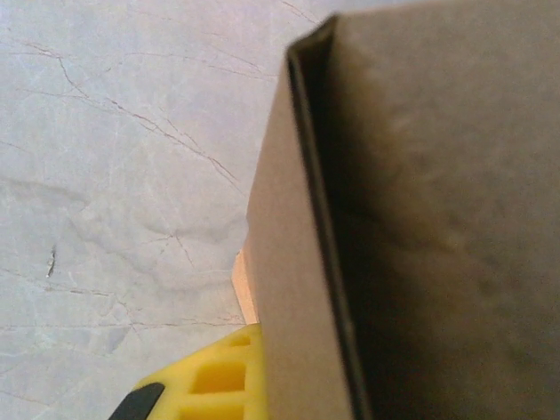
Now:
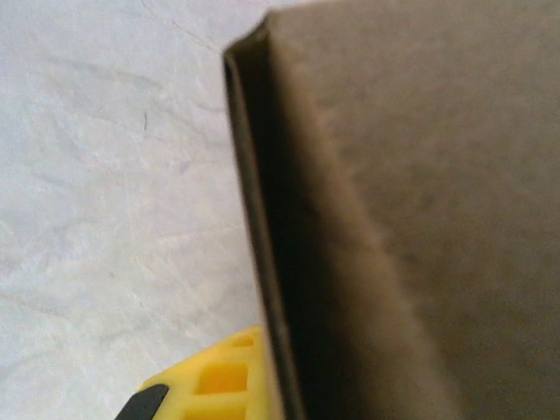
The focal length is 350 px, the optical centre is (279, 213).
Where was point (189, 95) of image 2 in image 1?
[133, 211]
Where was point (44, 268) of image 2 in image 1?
out of view
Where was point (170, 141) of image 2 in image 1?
[94, 294]
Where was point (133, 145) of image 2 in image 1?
[26, 306]
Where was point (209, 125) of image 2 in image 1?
[165, 260]
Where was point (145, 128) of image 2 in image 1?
[51, 273]
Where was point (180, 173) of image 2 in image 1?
[110, 351]
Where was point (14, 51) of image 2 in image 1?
out of view
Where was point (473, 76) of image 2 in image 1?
out of view
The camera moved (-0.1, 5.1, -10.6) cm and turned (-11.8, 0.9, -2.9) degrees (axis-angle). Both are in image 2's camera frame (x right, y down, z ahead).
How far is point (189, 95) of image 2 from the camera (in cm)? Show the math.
Same point in image 1: (133, 211)
Lens distortion: small
With the camera's turn undone = (133, 211) rotated by (11.8, -0.9, 2.9) degrees = (125, 130)
Shift in x = 125 - 189 = -64 px
Pixels from centre = 125 - 279 = -154 px
Depth = (focal length · move right - pixels from centre · move ahead) / shift = (350 · (-0.1) - (-154) · (-10.6)) / (-64) = (-35 - 1632.4) / (-64) = -1667.4 / (-64) = 26.1 cm
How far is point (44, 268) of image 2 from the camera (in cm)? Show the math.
Same point in image 1: out of view, so can't triangulate
Depth ≈ 22.6 cm
